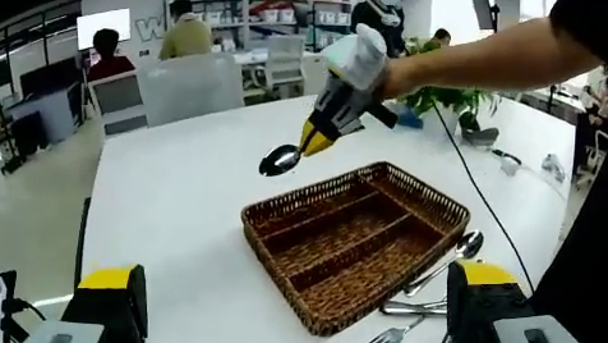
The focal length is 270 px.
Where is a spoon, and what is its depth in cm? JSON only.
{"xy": [282, 158], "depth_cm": 39.8}
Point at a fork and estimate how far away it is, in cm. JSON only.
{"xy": [387, 341], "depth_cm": 26.1}
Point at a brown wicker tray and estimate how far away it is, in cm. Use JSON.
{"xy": [373, 241], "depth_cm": 39.4}
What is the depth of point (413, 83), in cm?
34.2
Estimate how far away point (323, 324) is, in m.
0.267
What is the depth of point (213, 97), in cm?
118.4
